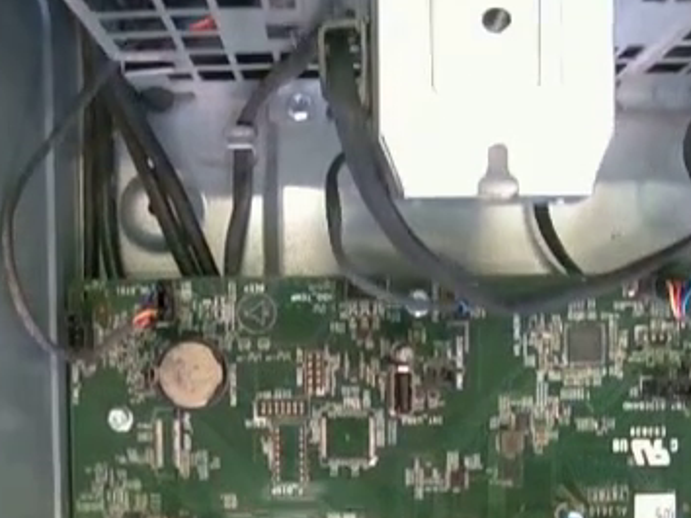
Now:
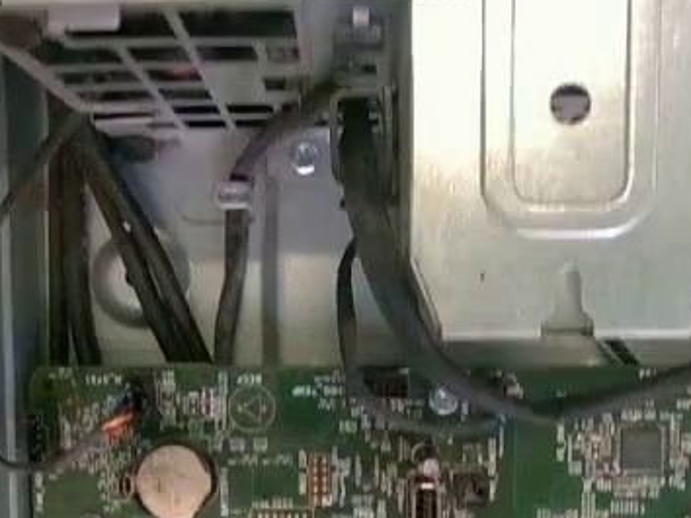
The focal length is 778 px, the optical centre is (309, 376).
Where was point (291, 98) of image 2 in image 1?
[289, 46]
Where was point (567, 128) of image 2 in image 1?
[494, 36]
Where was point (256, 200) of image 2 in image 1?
[259, 145]
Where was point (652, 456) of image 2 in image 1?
[595, 350]
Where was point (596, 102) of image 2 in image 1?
[515, 19]
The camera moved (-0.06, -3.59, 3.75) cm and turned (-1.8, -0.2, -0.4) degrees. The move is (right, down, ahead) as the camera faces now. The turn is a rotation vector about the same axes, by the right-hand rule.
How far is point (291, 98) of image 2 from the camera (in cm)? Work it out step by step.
Same point in image 1: (289, 46)
Lens distortion: small
Without the rotation = (289, 46) rotated by (1.8, 0.2, 0.4) degrees = (294, 17)
Shift in y = 17 - 98 = -81 px
Pixels from centre = 17 - 376 = -359 px
Depth = (focal length · move down - pixels from centre · move ahead) / shift = (778 · (-3.59) - (-359) · 3.75) / (-81) = (-2793.02 - (-1346.25)) / (-81) = -1446.77 / (-81) = 17.9 cm
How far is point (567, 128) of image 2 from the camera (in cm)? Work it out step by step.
Same point in image 1: (494, 36)
Lens distortion: small
Without the rotation = (494, 36) rotated by (1.8, 0.2, 0.4) degrees = (502, 8)
Shift in y = 8 - 128 = -120 px
Pixels from centre = 8 - 376 = -368 px
Depth = (focal length · move down - pixels from centre · move ahead) / shift = (778 · (-3.59) - (-368) · 3.75) / (-120) = (-2793.02 - (-1380)) / (-120) = -1413.02 / (-120) = 11.8 cm
